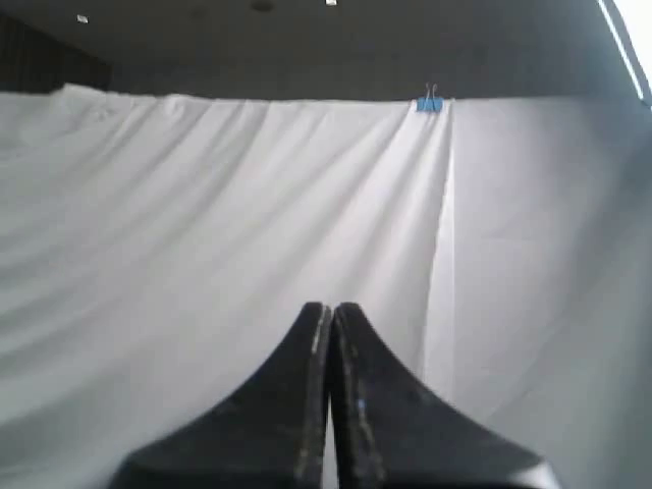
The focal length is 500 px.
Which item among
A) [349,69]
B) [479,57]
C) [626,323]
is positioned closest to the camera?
[626,323]

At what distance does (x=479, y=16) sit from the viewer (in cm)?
271.7

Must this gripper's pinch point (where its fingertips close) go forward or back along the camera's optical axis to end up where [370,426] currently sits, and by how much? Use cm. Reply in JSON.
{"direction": "back", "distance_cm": 5.6}

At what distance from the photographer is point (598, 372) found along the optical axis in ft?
3.089

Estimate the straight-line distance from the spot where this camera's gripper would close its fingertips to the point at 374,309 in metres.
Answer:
0.926

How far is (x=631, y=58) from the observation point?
0.805 meters

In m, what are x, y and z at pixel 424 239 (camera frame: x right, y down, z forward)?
(0.209, 0.033, 1.057)

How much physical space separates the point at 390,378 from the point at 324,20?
320.1 centimetres

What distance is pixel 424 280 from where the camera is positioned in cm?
103.7

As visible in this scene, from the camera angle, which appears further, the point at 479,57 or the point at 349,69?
the point at 349,69

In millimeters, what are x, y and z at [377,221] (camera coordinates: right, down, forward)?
(113, -6, 1082)

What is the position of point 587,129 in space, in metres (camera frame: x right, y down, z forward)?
(0.543, -0.196, 1.050)

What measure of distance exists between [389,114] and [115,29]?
2.633m

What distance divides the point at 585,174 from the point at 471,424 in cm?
109.6

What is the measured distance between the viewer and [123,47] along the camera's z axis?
3.345 metres

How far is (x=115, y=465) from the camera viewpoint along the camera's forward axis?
1023 millimetres

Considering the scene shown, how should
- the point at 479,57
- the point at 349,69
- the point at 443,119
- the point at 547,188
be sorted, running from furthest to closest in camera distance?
the point at 349,69
the point at 479,57
the point at 443,119
the point at 547,188

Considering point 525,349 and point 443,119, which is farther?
point 443,119

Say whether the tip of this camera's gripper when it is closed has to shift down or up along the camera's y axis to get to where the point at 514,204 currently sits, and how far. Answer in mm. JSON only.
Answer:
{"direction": "up", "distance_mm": 75}

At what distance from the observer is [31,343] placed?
1.078m

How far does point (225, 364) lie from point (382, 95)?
7.609ft

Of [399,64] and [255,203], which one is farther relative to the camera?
[399,64]

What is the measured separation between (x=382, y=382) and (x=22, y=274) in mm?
1236

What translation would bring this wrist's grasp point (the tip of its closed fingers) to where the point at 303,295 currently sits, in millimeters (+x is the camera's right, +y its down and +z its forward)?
(-49, 120, 952)

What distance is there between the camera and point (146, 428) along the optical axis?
1028 mm

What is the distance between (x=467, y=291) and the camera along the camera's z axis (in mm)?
1026

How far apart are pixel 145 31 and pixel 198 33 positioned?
0.323m
